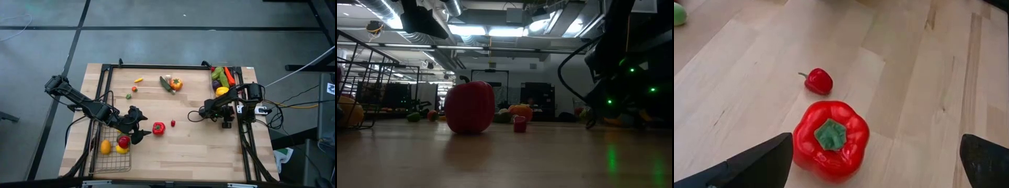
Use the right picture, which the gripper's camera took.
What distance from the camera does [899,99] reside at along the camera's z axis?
0.345 meters

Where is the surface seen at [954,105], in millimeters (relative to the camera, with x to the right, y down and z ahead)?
(180, 17, 365)

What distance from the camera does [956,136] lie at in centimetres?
33.5

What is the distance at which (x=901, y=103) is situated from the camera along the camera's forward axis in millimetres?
343

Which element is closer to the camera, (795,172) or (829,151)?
(829,151)

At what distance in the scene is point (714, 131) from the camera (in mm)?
266

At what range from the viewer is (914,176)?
0.956 feet

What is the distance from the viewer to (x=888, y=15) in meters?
0.435

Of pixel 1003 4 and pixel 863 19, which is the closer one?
pixel 863 19

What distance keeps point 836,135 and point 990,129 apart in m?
0.282

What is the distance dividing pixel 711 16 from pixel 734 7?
0.121 ft

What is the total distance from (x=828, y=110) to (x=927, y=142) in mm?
171

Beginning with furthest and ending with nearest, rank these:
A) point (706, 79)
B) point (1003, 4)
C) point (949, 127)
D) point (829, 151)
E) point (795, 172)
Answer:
point (1003, 4)
point (949, 127)
point (706, 79)
point (795, 172)
point (829, 151)

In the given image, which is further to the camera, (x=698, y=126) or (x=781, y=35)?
(x=781, y=35)

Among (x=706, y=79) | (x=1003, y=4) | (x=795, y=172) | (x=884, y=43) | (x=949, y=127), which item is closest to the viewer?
(x=795, y=172)

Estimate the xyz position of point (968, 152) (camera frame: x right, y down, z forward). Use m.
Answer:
(0.053, 0.025, 0.095)

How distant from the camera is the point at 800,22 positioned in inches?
14.87

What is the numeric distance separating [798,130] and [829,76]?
0.117 metres

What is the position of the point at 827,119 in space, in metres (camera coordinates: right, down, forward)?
(-0.013, 0.024, 0.220)

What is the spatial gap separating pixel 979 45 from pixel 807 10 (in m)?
0.336

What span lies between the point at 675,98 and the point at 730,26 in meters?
0.126

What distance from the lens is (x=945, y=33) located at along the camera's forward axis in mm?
448

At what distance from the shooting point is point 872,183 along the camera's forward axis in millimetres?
275
